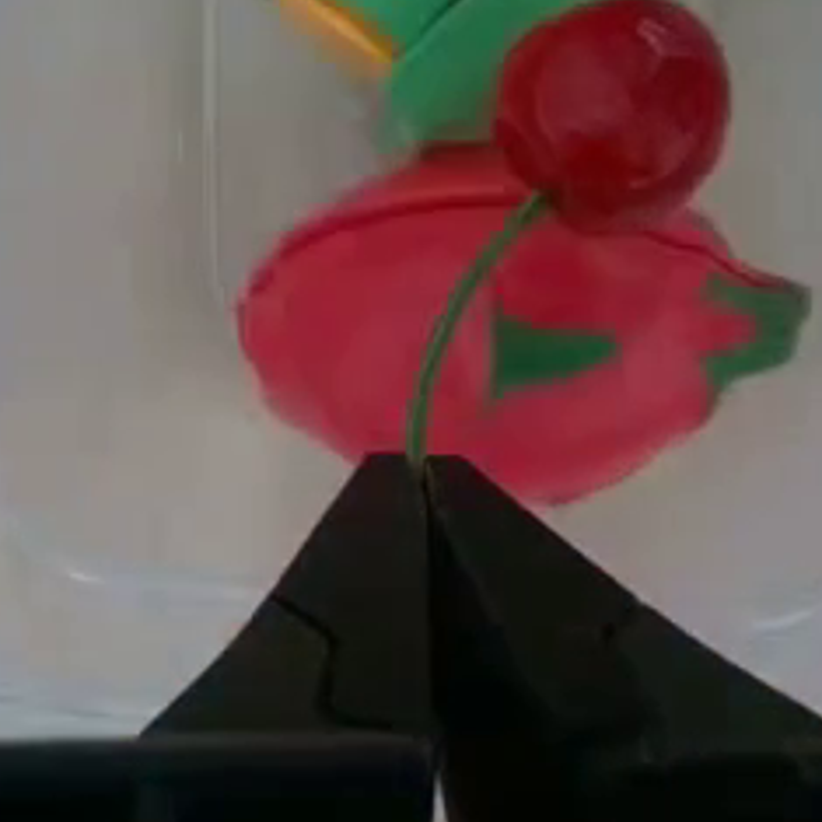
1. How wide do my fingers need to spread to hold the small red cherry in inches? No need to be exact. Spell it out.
One inch
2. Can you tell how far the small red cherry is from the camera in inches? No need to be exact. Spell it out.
Five inches
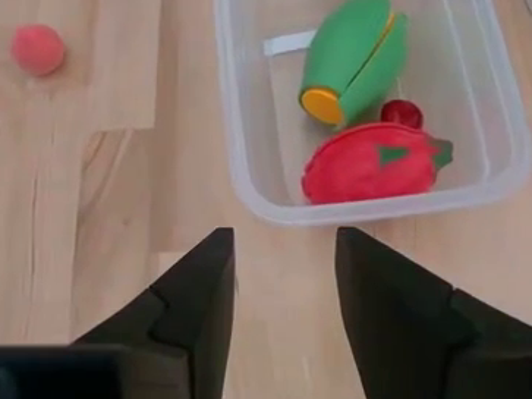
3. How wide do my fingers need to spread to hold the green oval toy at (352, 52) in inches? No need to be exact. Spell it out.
Two inches
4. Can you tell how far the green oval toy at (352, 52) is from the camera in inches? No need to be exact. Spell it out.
Ten inches
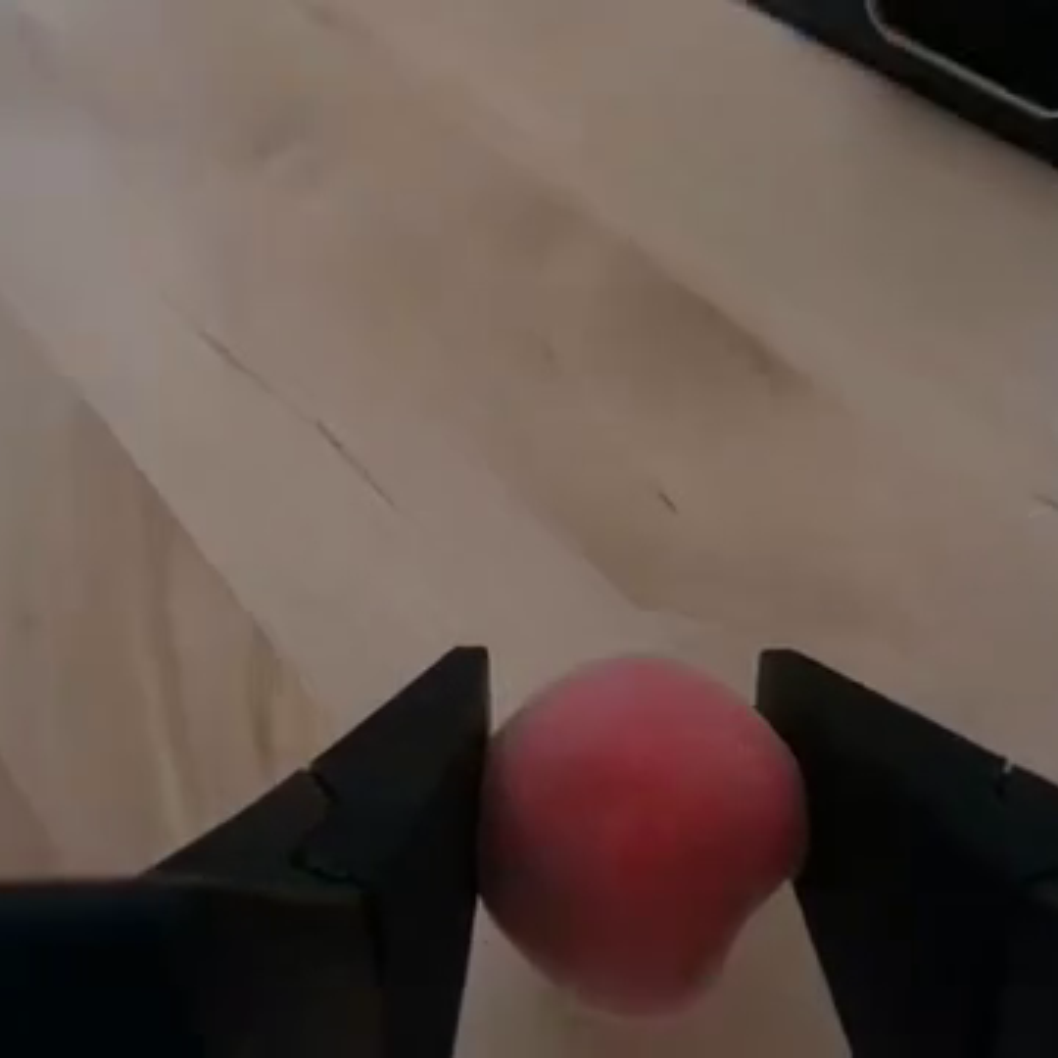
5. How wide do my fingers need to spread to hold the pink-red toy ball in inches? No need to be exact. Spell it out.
One inch
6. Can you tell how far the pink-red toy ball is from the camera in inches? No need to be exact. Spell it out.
Three inches
